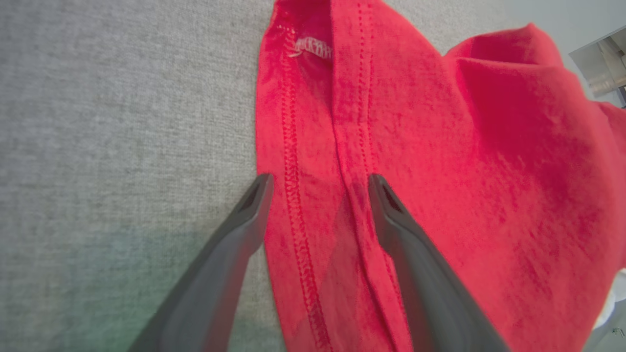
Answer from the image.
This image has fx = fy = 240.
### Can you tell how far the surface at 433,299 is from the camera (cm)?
5.9

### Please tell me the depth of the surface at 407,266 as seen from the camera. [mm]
68

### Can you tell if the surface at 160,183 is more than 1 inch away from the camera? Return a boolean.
True

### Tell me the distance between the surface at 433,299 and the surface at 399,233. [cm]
2.0

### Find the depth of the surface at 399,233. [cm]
7.5

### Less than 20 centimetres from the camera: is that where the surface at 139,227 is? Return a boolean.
True

